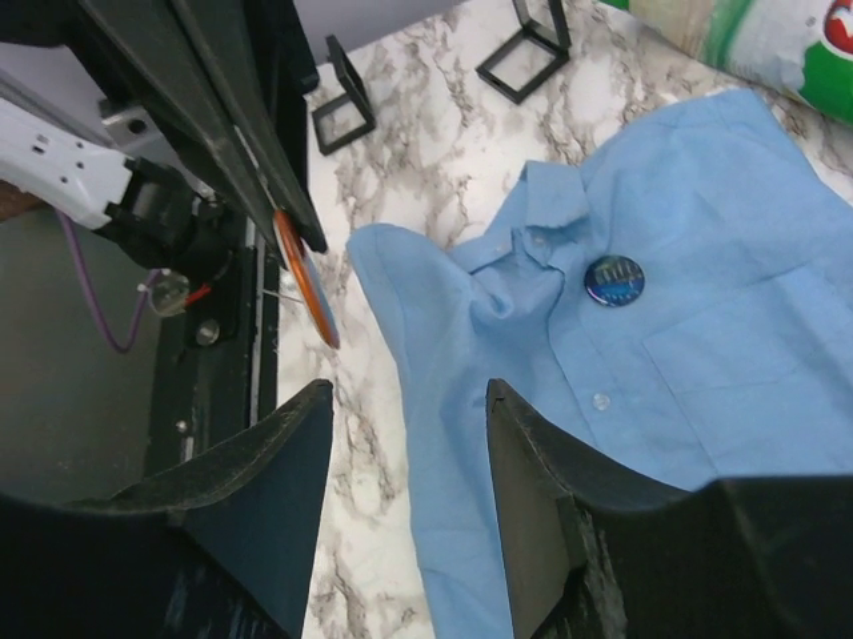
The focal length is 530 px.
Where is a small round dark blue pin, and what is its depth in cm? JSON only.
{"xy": [615, 280], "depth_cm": 39.9}
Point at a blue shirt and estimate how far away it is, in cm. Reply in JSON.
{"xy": [703, 380], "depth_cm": 34.4}
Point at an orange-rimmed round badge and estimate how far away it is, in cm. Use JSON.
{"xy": [291, 246], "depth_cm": 14.6}
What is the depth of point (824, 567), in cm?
3.0
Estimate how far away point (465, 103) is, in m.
0.547
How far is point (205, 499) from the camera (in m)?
0.069
